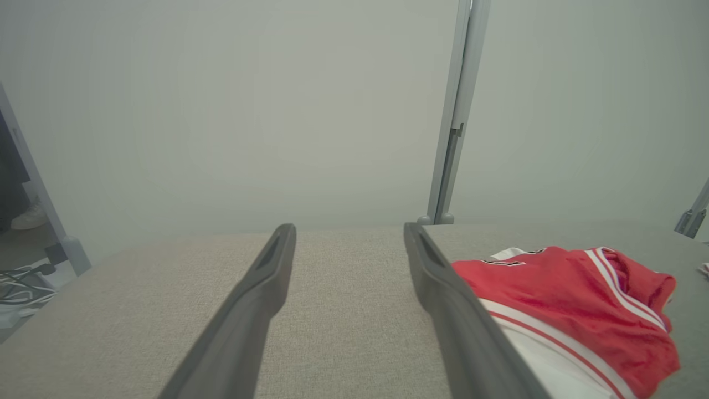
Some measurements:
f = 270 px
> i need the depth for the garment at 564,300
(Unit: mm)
227 mm
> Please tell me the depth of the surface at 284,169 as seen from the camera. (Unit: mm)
686 mm
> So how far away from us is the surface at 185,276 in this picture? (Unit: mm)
351 mm
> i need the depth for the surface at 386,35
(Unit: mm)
590 mm
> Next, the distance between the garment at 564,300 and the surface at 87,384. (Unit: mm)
414 mm
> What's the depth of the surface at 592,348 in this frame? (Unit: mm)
208 mm
